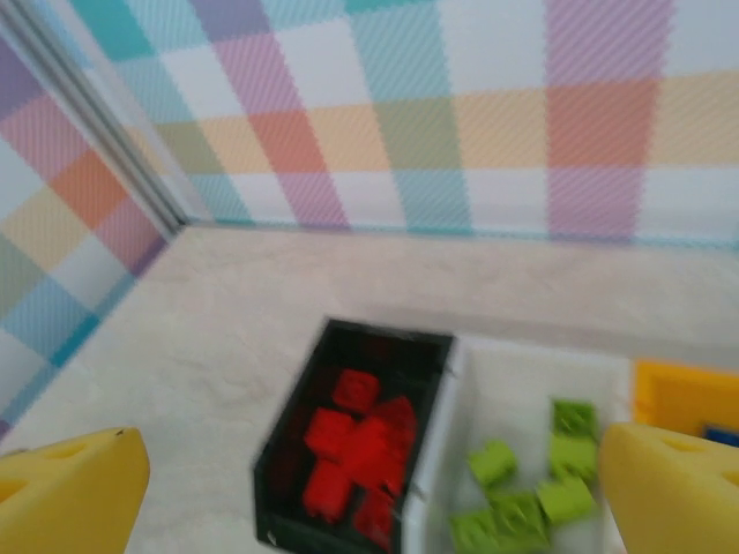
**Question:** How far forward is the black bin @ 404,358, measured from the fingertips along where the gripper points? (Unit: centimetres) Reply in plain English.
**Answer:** Estimated 26 centimeters.

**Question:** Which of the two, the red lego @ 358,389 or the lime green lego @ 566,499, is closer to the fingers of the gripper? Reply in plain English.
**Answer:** The answer is the lime green lego.

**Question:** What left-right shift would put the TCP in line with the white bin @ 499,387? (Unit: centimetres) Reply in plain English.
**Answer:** Roughly 11 centimeters right for the white bin @ 499,387.

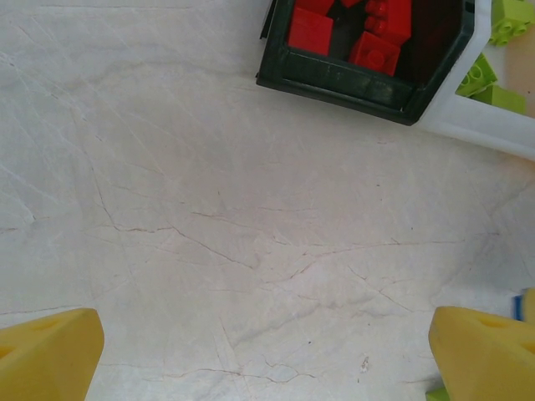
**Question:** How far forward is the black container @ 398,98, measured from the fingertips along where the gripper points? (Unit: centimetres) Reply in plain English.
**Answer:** Estimated 17 centimeters.

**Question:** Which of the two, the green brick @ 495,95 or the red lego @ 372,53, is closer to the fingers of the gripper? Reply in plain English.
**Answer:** The answer is the red lego.

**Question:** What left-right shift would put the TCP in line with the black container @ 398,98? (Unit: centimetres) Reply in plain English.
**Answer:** Roughly 9 centimeters right for the black container @ 398,98.

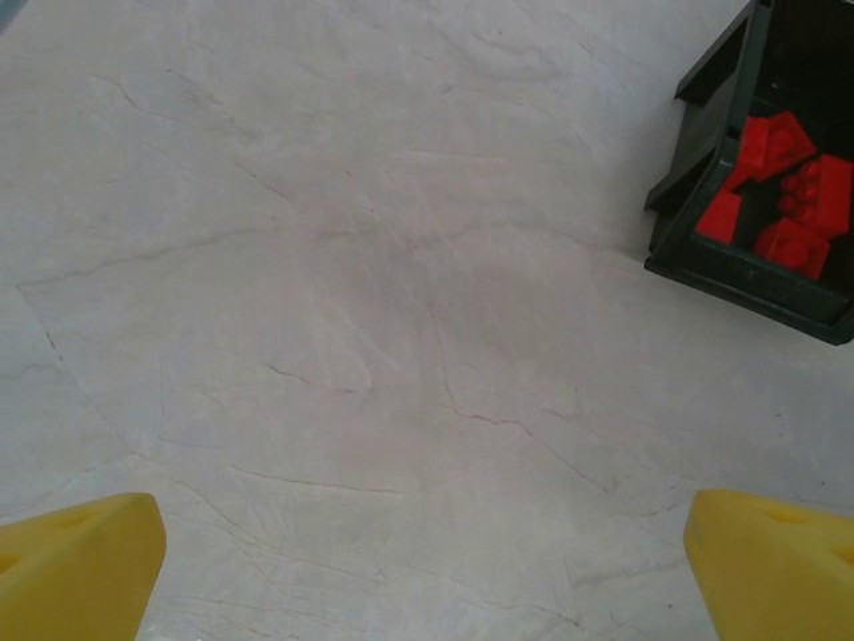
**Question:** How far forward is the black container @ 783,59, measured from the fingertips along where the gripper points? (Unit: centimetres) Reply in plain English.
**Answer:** Estimated 30 centimeters.

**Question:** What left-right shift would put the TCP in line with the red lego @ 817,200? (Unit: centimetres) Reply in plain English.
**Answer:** Roughly 24 centimeters right for the red lego @ 817,200.

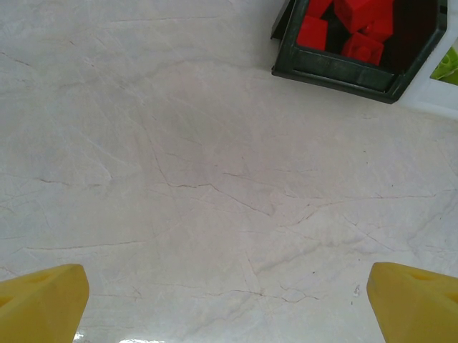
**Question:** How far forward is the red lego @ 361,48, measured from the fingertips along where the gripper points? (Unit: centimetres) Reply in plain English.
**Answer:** Estimated 22 centimeters.

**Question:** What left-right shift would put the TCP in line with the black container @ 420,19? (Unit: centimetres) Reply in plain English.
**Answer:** Roughly 16 centimeters right for the black container @ 420,19.

